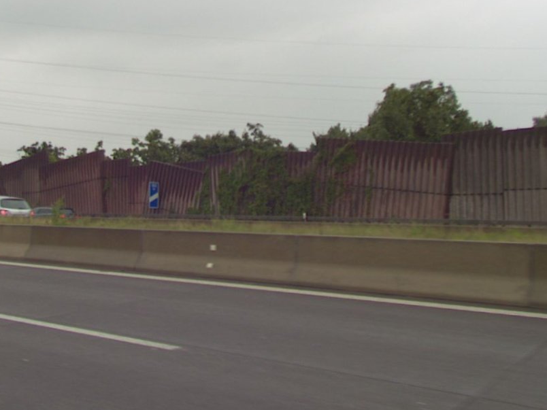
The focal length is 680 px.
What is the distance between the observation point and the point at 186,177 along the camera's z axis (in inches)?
1559

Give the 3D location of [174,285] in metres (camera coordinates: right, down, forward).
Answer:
(-1.64, 1.30, 11.14)

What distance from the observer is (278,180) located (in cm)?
3642

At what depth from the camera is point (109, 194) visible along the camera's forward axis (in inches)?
1702

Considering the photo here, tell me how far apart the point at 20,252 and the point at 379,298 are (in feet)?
29.4

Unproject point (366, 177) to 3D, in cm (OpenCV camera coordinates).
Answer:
(430, -129, 3378)

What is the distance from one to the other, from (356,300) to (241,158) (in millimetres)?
28170

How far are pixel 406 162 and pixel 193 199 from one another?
12515mm

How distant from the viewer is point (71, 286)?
10.8 metres

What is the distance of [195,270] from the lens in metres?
12.4

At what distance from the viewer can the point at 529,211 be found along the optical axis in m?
30.4

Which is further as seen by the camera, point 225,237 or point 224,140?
point 224,140

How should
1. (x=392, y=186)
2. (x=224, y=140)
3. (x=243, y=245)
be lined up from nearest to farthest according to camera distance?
(x=243, y=245)
(x=392, y=186)
(x=224, y=140)

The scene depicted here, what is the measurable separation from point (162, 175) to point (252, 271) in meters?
29.5

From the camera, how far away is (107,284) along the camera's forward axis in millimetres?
11139

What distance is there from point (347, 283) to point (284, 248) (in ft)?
4.31

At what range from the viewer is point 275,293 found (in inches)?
408

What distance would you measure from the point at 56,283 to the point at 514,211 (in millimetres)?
23788

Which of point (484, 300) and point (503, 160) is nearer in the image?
point (484, 300)

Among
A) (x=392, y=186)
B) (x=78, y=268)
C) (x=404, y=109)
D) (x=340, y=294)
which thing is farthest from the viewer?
(x=404, y=109)

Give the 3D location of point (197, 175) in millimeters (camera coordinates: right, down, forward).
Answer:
(-4427, -1680, 39163)

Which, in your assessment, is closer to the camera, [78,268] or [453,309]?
[453,309]

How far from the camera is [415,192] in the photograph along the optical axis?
32562mm
